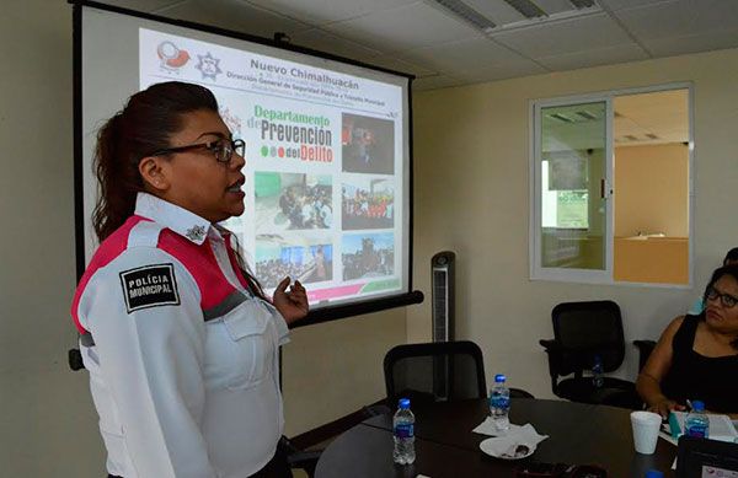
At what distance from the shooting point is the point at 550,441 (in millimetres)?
1743

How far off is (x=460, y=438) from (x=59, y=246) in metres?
1.87

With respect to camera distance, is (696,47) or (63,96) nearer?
(63,96)

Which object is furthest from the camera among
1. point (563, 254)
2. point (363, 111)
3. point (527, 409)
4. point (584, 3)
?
point (563, 254)

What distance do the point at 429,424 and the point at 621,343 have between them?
2199 millimetres

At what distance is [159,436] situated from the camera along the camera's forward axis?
90cm

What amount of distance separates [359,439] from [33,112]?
1.89m

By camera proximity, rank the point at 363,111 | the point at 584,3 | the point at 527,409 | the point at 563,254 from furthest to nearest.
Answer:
the point at 563,254 → the point at 363,111 → the point at 584,3 → the point at 527,409

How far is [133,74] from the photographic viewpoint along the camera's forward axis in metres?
2.23

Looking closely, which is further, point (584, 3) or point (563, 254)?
point (563, 254)

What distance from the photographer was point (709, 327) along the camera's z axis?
2352 mm

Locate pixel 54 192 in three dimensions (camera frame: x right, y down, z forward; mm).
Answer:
(-1368, -203, 2365)

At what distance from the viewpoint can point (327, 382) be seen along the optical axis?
12.6 ft

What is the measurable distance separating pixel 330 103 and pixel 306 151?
0.32 m

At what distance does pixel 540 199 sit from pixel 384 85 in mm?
1547

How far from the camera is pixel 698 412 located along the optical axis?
171 cm

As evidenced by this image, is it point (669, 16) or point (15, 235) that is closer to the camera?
point (15, 235)

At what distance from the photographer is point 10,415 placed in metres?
2.22

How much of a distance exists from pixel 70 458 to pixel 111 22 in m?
1.87

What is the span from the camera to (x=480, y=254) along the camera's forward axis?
4312 mm

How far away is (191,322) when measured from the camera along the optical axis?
944 millimetres

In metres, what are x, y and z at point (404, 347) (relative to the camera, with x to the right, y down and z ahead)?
(0.15, 0.46, 2.31)

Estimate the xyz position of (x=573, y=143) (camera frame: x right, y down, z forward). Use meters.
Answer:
(1.50, -0.71, 3.99)
